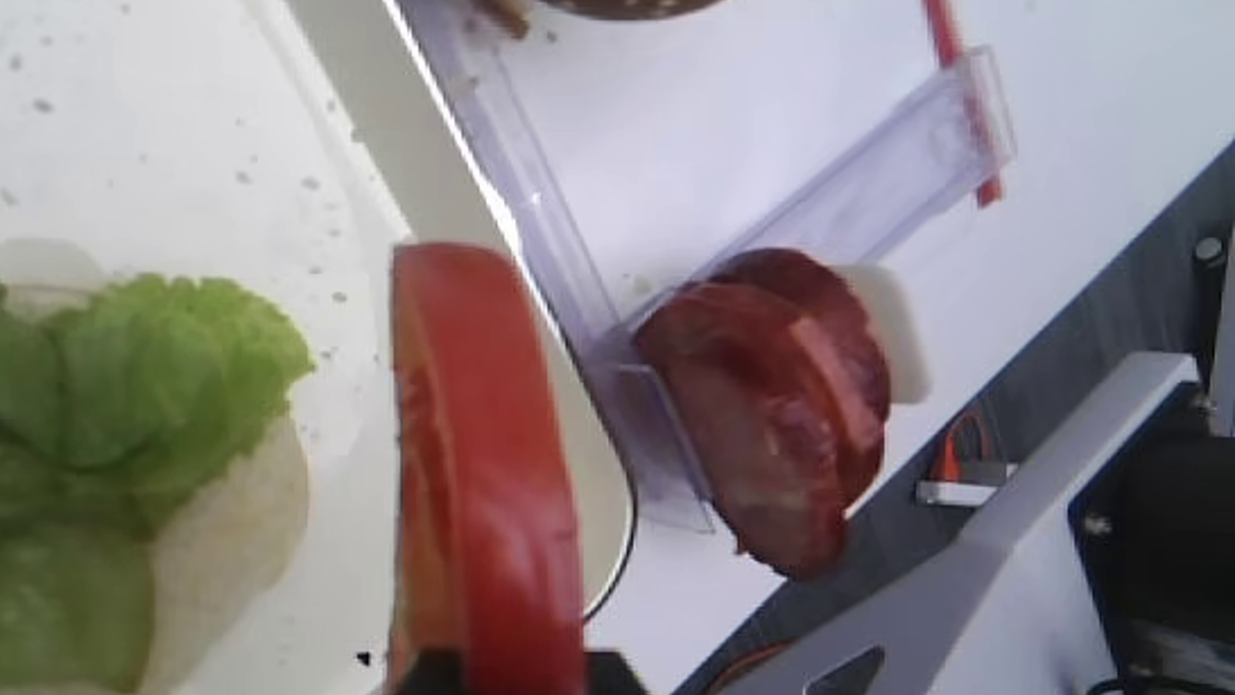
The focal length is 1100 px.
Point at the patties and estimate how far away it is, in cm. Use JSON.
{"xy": [761, 417], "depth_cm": 23.2}
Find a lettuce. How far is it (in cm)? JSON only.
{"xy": [26, 469], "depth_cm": 18.9}
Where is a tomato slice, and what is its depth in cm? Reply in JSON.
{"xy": [485, 689], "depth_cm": 10.0}
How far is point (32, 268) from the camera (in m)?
0.208
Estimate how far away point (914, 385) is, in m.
0.267
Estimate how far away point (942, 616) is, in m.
0.395
